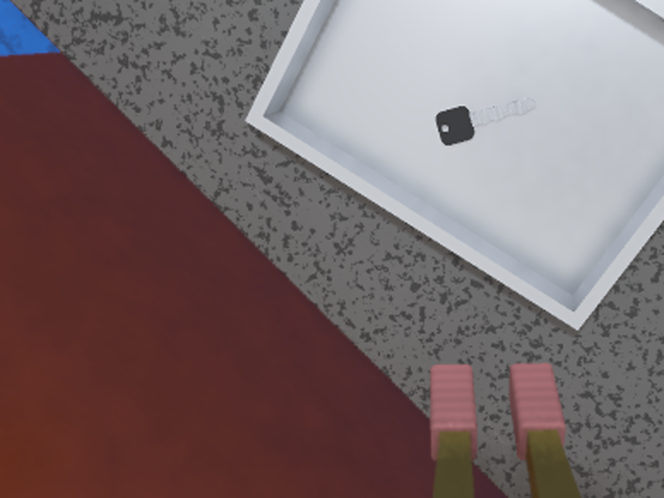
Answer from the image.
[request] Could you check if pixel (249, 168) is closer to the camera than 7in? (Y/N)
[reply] N
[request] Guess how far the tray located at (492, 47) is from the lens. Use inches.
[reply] 13.6in
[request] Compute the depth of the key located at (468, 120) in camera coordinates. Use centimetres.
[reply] 35.7cm
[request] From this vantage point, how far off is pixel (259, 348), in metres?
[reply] 0.957m
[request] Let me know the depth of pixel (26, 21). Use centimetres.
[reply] 130.4cm
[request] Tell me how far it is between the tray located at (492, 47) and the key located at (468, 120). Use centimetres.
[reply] 3.9cm
